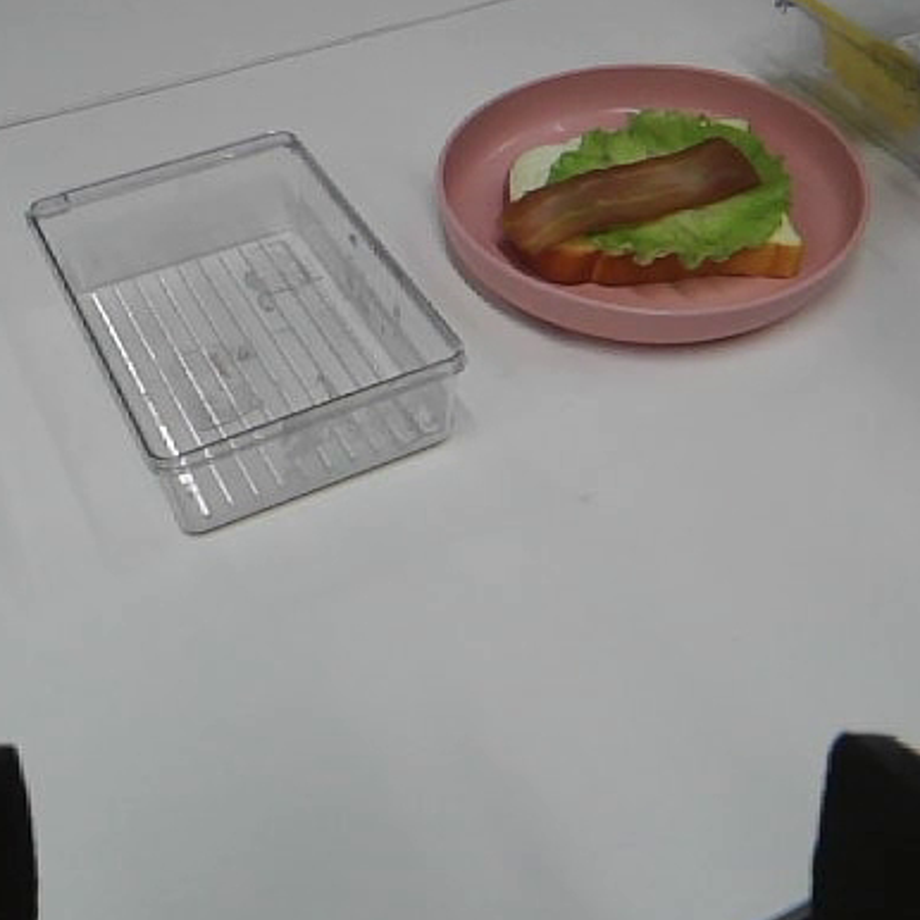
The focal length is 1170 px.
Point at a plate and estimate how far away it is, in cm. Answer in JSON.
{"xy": [551, 110], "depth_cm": 63.6}
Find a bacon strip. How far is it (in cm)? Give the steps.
Location: (630, 194)
Edge pixels: (503, 230), (748, 159)
Size in pixels = √((748 - 503)² + (230 - 159)²) = 255 px
True size ≈ 12.1 cm
Depth = focal length × true size / size in pixels = 1170 × 12.1 / 255 = 55.5 cm
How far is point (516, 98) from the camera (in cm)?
62.4
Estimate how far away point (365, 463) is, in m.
0.488
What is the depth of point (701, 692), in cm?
41.6
